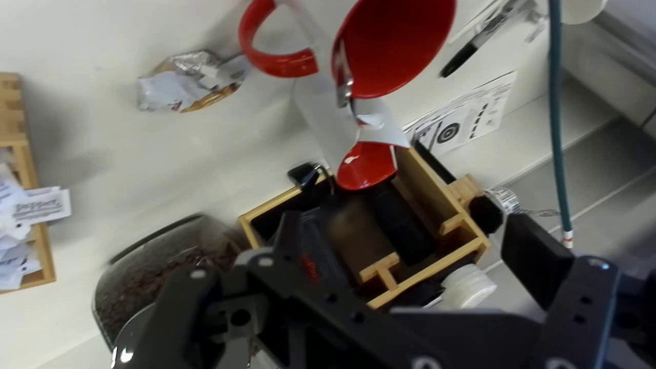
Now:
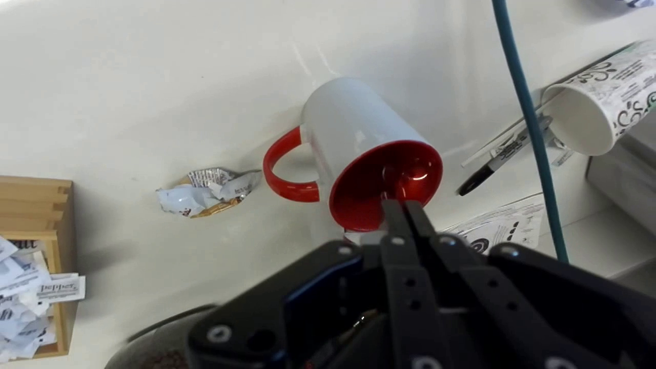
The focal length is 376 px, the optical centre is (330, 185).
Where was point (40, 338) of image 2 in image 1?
[22, 267]
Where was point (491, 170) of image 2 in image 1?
[474, 47]
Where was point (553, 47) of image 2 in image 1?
out of view
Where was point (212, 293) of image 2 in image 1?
[197, 202]
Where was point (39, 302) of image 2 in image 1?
[17, 225]
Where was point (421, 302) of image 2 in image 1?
on the gripper
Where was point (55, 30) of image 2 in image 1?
out of view
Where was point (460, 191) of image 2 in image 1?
[443, 73]
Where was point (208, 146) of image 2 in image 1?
[188, 23]
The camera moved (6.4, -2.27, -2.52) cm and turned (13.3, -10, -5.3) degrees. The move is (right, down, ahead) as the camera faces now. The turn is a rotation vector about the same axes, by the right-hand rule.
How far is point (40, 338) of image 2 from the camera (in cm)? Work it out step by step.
Same point in image 1: (22, 267)
Lens distortion: small
Corrected for the turn = (22, 267) rotated by (-13.3, 10, 5.3) degrees = (94, 323)
Disparity in x = 94 - 40 = 54 px
Pixels from centre = 94 - 330 = -236 px
Depth = (focal length × move right - pixels from centre × move ahead) / disparity = (376 × 6.4 - (-236) × (-2.52)) / 54 = (2406.4 - 594.72) / 54 = 1811.68 / 54 = 33.5 cm
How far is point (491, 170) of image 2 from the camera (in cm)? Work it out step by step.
Same point in image 1: (474, 47)
Lens distortion: small
Corrected for the turn = (474, 47) rotated by (-13.3, 10, 5.3) degrees = (554, 149)
Disparity in x = 554 - 491 = 63 px
Pixels from centre = 554 - 330 = 224 px
Depth = (focal length × move right - pixels from centre × move ahead) / disparity = (376 × 6.4 - 224 × (-2.52)) / 63 = (2406.4 - (-564.48)) / 63 = 2970.88 / 63 = 47.2 cm
